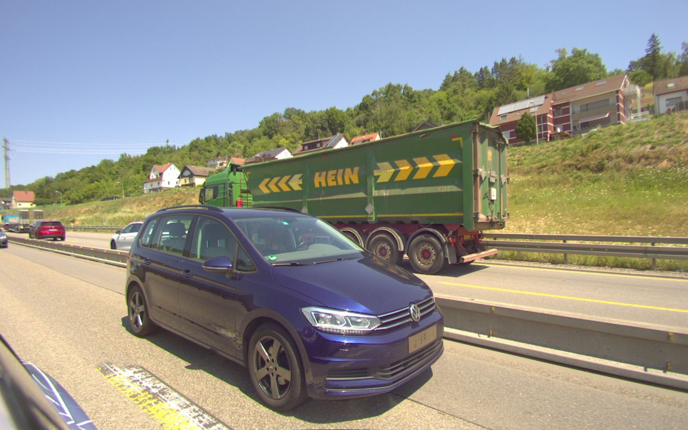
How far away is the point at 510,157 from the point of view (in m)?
8.00

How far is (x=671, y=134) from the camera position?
27578mm

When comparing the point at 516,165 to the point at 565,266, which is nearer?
the point at 516,165

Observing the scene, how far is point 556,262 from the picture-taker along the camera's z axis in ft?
35.6

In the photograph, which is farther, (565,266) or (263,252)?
(565,266)

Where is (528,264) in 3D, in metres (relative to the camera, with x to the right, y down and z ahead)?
(5.54, 1.45, 10.42)

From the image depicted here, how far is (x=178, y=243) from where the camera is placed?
4.61 m

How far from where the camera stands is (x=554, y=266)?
32.8 ft

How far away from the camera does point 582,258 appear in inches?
419

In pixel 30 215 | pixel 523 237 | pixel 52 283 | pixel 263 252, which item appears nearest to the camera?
pixel 263 252

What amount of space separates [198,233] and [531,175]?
8.47 metres

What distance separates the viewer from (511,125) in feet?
26.0

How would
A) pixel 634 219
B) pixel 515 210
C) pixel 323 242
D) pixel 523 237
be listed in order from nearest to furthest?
pixel 323 242 < pixel 515 210 < pixel 523 237 < pixel 634 219

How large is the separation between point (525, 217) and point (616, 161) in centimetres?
2704

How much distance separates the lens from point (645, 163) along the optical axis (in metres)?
26.8

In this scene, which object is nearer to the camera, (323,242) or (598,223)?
(323,242)

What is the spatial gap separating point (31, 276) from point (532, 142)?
46.2 ft

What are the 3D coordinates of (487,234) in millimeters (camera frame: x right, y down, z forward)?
(3597, 489, 8652)

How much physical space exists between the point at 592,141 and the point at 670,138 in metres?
7.33

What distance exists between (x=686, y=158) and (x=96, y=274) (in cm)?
3466

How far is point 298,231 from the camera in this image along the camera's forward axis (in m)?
4.68

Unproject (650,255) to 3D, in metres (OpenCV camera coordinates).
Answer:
(7.93, 1.03, 9.07)

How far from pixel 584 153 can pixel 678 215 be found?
17.3 m
